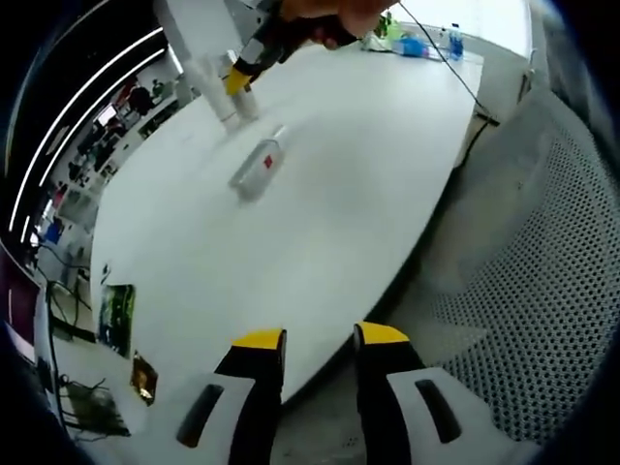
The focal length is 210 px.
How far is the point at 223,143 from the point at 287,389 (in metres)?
0.40

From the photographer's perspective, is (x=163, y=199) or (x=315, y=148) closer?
(x=315, y=148)

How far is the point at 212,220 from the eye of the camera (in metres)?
0.24

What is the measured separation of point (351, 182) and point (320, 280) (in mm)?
112

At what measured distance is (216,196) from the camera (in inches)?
10.28

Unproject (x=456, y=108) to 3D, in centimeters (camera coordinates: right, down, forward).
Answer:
(27.0, -23.4, 26.4)

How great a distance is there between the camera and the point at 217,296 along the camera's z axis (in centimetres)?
18.1

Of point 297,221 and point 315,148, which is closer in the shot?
point 297,221

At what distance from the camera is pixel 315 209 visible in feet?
0.69

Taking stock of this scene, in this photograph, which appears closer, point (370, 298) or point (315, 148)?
point (370, 298)

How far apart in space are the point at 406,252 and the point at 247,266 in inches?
5.82

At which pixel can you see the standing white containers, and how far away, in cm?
[232, 98], 22.4 cm

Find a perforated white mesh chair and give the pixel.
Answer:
(542, 281)

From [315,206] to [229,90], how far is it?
194 millimetres

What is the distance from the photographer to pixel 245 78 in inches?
7.39

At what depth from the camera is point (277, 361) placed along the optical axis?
0.07 meters

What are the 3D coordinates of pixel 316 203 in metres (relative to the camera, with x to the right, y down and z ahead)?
(0.003, -0.030, 0.213)

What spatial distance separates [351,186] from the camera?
8.47 inches

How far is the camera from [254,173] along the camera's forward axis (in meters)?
0.23
